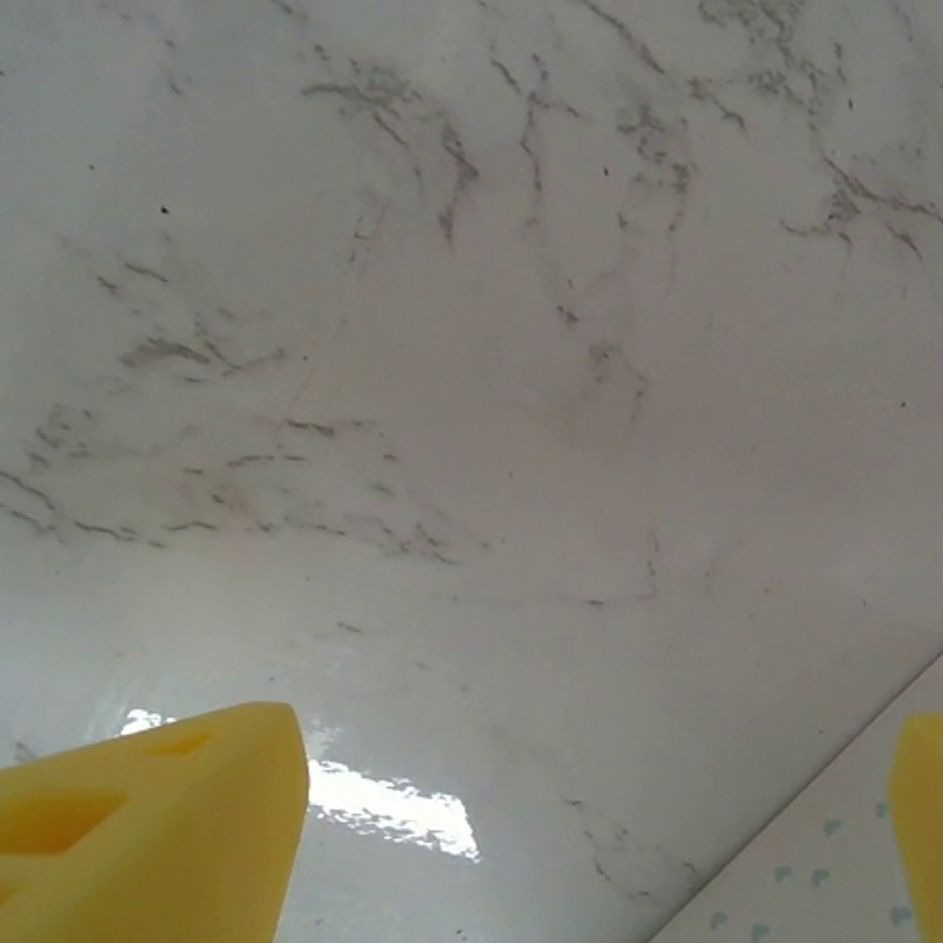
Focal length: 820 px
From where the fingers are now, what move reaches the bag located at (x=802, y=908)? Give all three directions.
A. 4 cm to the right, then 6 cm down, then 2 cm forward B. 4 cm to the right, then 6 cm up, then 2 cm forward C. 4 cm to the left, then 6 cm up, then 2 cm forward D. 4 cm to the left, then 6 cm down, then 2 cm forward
A

